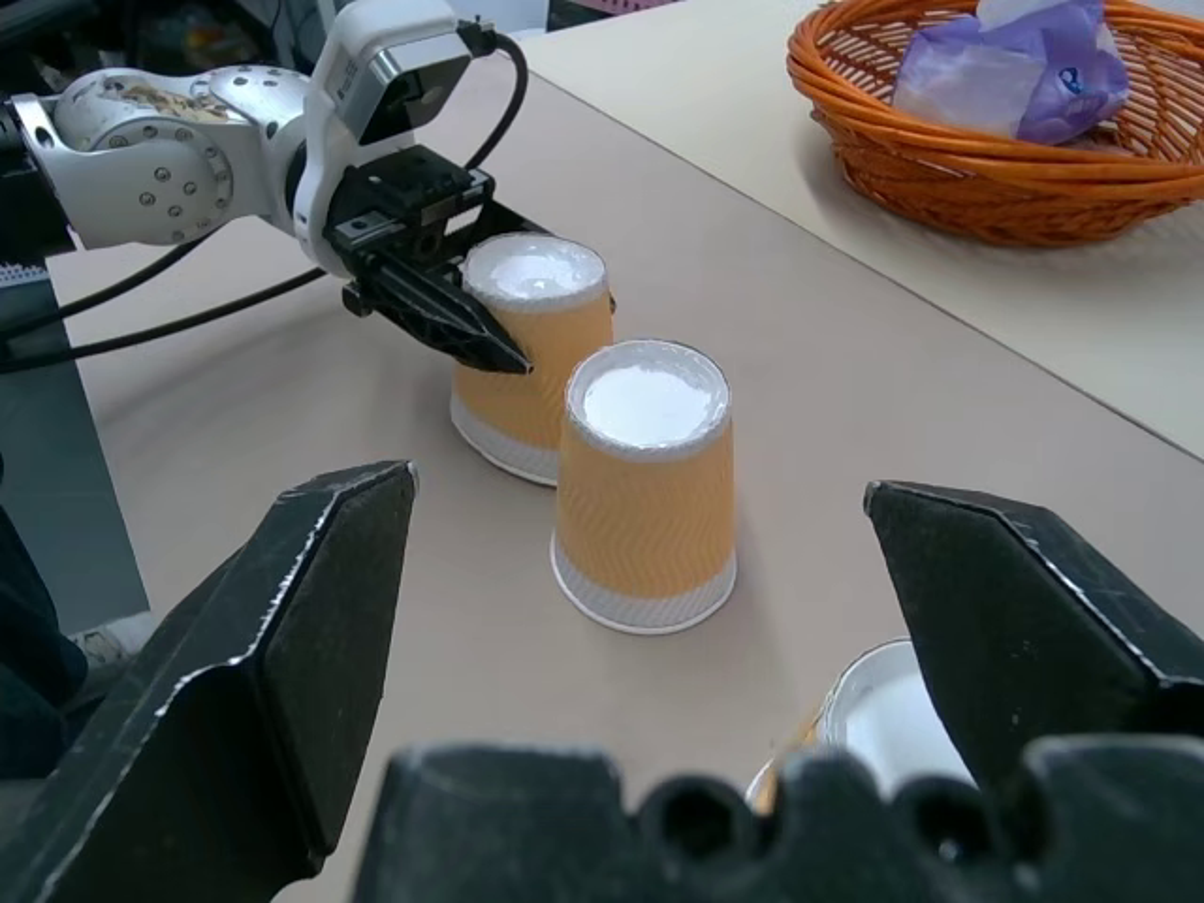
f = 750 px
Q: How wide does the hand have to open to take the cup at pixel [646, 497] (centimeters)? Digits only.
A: 5.7
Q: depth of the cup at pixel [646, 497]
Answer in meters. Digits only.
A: 0.229
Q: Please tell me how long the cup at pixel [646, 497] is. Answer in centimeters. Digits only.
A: 10.3
